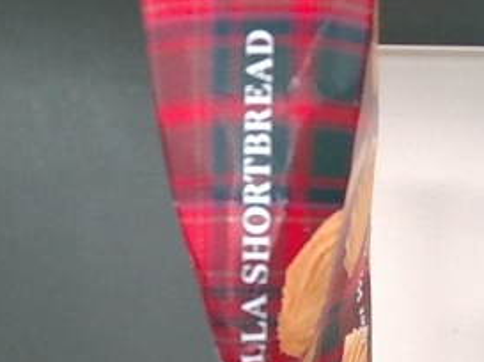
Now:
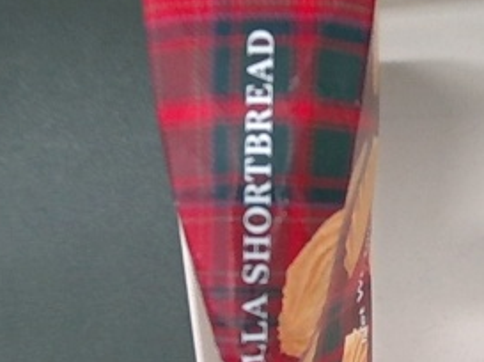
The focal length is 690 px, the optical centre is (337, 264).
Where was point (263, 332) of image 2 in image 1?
moved
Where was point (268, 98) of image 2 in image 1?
moved
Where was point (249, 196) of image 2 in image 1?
moved
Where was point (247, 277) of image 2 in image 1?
moved
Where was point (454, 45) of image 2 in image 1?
[434, 80]
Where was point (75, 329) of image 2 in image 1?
hidden
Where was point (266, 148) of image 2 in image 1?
moved
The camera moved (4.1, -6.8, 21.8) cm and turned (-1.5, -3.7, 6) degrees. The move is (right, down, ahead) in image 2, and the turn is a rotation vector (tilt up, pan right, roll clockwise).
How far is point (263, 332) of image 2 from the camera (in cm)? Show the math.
Same point in image 1: it moved, so can't triangulate
Depth by eye ≈ 11.5 cm
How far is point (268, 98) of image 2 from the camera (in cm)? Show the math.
Same point in image 1: it moved, so can't triangulate
Depth by eye ≈ 11.1 cm
